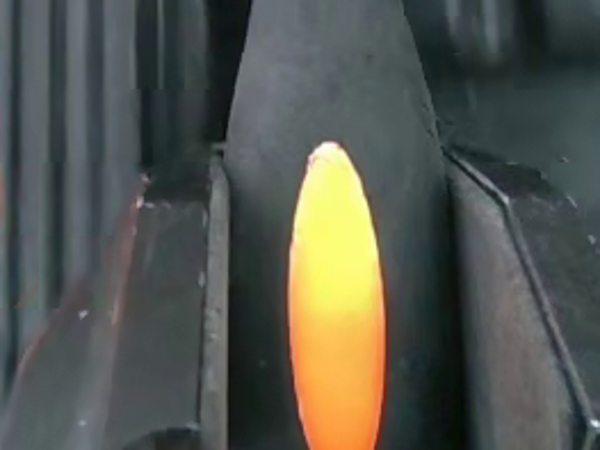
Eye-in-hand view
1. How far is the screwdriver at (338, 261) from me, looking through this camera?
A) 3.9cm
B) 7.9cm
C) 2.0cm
B
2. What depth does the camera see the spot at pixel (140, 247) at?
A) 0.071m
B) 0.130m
A
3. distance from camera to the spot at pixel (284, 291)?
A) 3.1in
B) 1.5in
A
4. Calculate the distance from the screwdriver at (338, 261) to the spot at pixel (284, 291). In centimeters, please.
0.5cm
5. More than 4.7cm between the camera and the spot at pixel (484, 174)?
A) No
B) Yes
B
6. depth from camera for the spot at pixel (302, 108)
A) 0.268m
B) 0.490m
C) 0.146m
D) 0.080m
D
